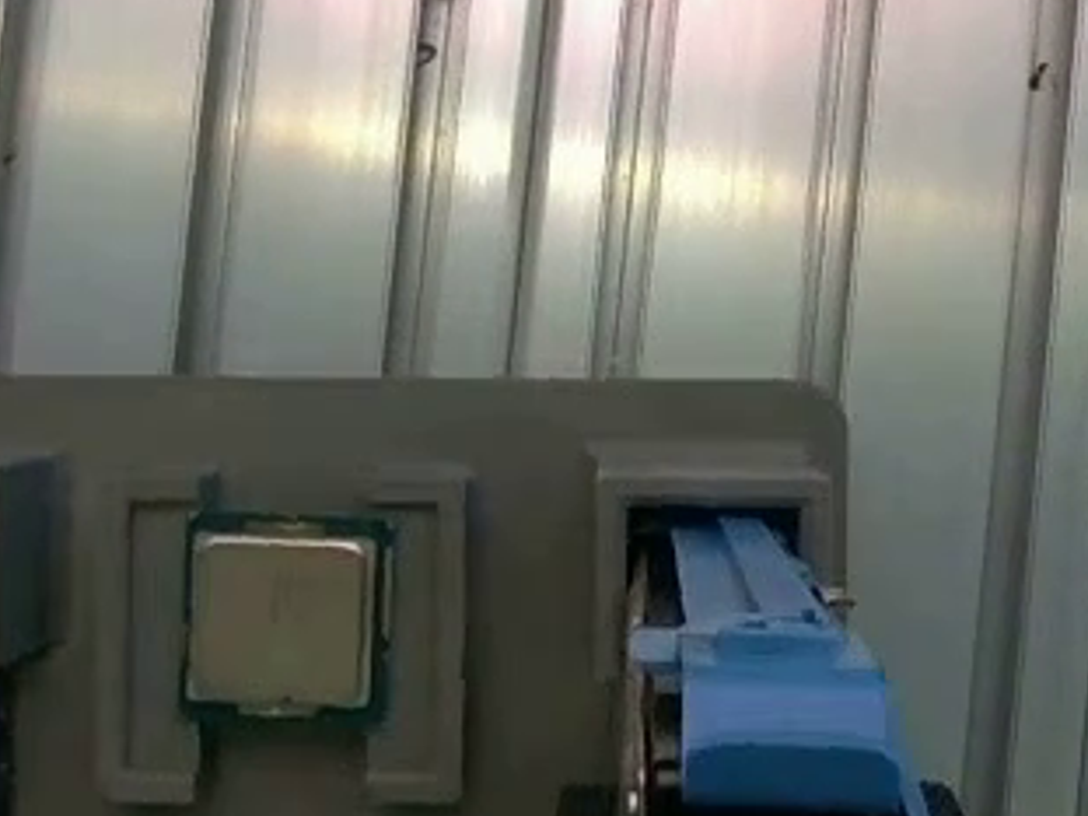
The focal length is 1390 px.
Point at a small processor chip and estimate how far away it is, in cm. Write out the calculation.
Pixel: (285, 586)
Edges: (281, 714), (289, 518)
Apparent size = sqrt((289 - 281)^2 + (714 - 518)^2) = 196 px
Physical size ≈ 3.4 cm
Depth = focal length * physical size / apparent size = 1390 * 3.4 / 196 = 24.1 cm
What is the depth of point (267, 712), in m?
0.244
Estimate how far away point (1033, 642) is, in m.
0.271
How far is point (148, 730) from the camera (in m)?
0.246
